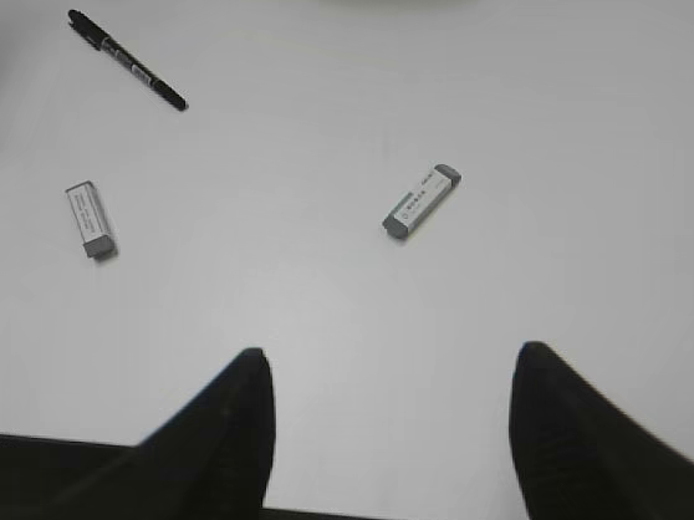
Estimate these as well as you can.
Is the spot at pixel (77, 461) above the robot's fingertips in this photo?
no

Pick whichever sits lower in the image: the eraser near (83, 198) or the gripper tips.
the gripper tips

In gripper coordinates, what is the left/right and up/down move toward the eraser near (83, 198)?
19.4 cm left, then 5.0 cm down

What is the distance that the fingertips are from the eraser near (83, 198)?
34.5 cm

